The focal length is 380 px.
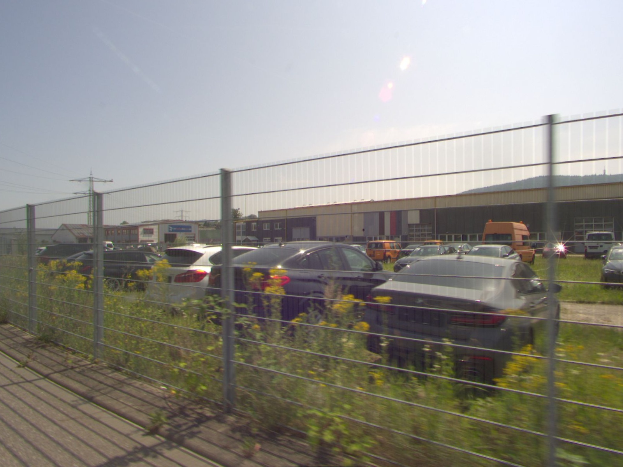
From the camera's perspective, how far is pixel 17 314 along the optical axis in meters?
7.32

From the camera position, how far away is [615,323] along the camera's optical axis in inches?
292

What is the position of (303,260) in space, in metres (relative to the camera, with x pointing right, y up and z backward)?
(-0.06, -0.20, -2.91)

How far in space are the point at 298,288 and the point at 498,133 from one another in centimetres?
168

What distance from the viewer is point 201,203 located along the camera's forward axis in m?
3.60

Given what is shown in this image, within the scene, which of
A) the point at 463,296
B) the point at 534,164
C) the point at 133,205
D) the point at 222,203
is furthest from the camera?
the point at 133,205

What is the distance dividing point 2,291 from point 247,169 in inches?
291

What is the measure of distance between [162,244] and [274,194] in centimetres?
160

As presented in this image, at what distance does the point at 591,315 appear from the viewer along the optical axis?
9359 millimetres

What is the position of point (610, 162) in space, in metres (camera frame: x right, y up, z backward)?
(1.46, 0.34, -1.83)

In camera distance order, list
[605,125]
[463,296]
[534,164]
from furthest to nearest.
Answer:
[463,296] → [534,164] → [605,125]

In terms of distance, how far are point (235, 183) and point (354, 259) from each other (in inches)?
51.0

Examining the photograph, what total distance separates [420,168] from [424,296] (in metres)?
2.06

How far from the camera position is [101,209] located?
4874mm

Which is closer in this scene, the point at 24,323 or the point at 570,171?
the point at 570,171

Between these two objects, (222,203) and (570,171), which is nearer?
(570,171)

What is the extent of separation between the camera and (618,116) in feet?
5.96

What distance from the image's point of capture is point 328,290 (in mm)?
4539

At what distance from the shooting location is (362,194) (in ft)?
8.51

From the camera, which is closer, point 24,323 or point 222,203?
point 222,203

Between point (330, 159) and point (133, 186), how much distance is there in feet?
8.99

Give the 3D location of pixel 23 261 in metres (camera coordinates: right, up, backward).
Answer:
(-4.98, -0.46, -6.78)

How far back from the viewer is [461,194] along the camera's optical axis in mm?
55954
